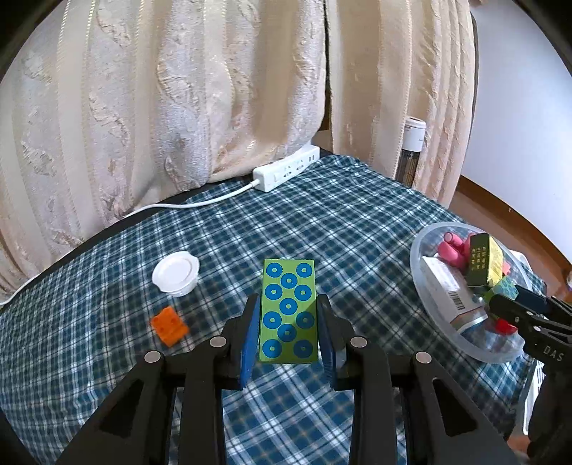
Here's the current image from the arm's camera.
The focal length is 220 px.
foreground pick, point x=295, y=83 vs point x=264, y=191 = Point x=295, y=83
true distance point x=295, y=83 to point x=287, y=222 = 245 millimeters
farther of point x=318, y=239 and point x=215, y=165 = Point x=215, y=165
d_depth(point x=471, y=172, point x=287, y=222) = 1411 millimeters
